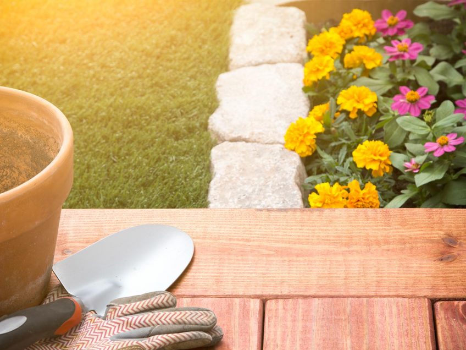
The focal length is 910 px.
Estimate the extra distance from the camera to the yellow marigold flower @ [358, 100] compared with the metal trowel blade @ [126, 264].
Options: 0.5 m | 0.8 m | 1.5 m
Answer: 0.5 m
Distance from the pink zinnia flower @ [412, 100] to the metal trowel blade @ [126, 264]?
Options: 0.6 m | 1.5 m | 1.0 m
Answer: 0.6 m
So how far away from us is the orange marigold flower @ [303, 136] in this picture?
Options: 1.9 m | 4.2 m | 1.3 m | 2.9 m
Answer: 1.3 m
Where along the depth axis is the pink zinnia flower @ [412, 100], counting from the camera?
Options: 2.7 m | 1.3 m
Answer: 1.3 m
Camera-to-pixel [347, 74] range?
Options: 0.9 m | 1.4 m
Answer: 1.4 m
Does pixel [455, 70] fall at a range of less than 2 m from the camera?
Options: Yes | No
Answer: Yes
